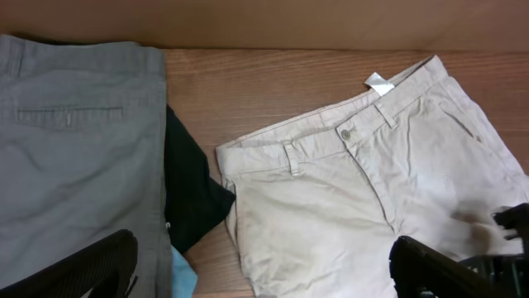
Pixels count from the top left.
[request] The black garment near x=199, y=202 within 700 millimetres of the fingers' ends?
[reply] yep
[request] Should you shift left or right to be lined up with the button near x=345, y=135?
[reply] I'm going with right.
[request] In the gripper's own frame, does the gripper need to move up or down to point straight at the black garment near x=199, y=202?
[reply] Move down.
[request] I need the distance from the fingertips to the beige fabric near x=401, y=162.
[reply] Something like 439 millimetres.
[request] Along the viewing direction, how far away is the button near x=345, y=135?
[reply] I'd estimate 460 millimetres.
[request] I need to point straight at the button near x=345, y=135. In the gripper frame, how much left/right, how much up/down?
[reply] Go 137 millimetres right and 108 millimetres down.
